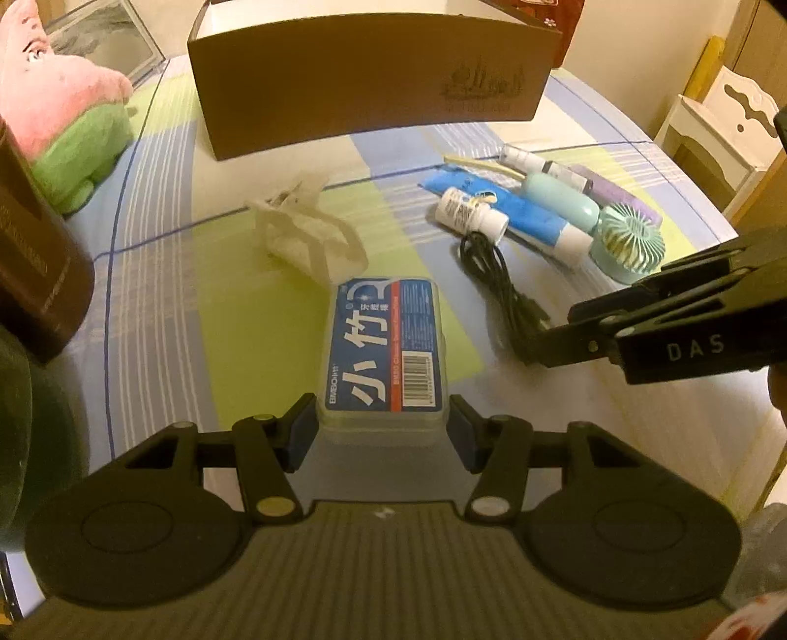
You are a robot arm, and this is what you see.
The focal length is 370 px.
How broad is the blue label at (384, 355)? ~4.5 centimeters.
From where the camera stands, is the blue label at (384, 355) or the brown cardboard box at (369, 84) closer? The blue label.
